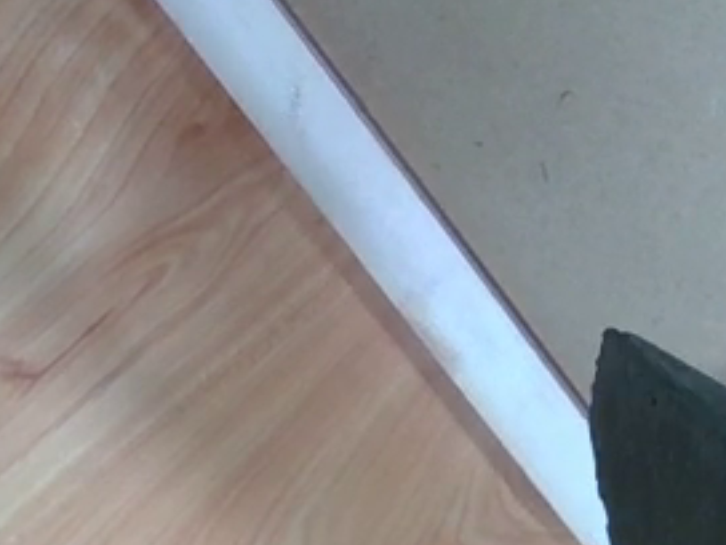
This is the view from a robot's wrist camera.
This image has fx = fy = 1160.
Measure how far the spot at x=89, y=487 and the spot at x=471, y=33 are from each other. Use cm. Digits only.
11.9
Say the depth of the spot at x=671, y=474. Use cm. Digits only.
12.6
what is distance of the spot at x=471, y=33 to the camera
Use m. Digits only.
0.213
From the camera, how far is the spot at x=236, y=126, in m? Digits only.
0.214
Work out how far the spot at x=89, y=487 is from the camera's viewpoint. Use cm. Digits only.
23.6
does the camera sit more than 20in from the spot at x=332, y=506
No.
